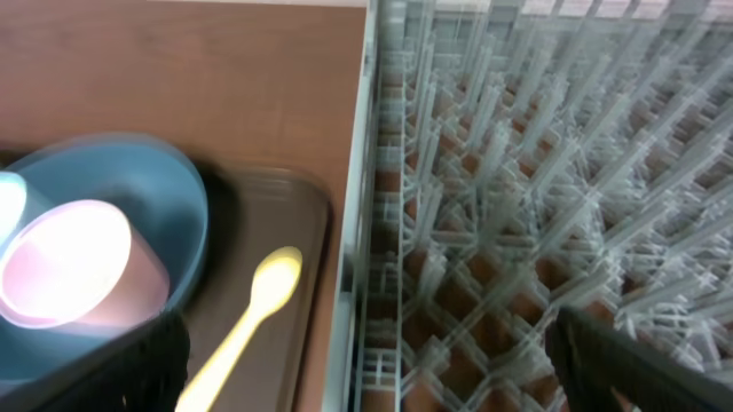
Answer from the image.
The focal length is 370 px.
Prompt: With 16 in more along my pointing direction, would I still be short of the spoon at (278, 269)?
Response: no

Prompt: Do we move right or left to line up with the spoon at (278, 269)?
Response: left

